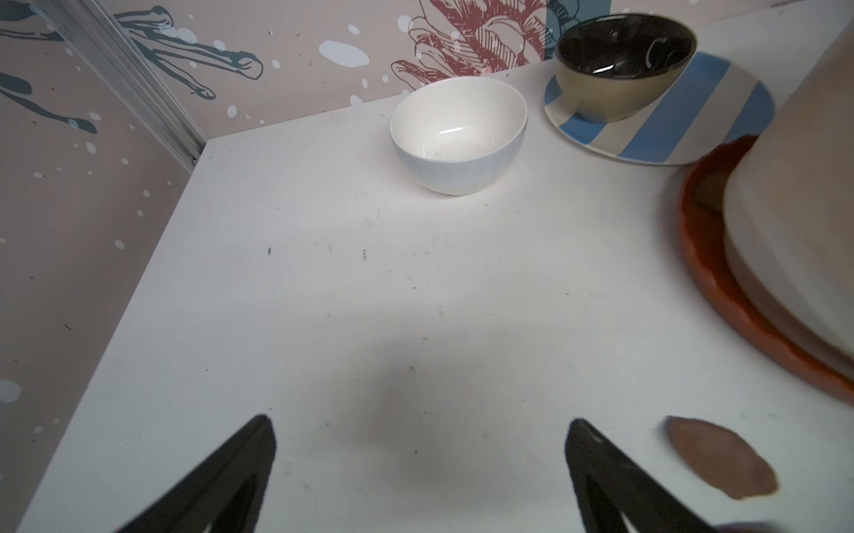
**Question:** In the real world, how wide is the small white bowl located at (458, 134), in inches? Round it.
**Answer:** 4

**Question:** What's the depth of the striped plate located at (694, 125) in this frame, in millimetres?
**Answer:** 287

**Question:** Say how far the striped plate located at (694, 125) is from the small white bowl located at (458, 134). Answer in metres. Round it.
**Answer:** 0.23

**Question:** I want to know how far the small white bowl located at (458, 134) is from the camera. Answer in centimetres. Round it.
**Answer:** 31

